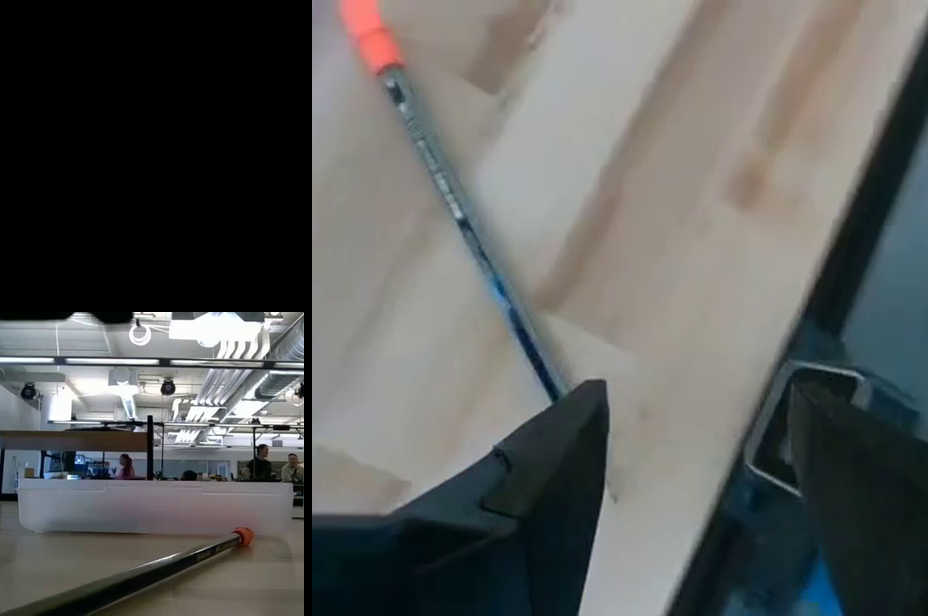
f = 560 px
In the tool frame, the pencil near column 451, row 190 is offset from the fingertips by 3.1 inches to the left, 1.2 inches up and 3.5 inches forward.
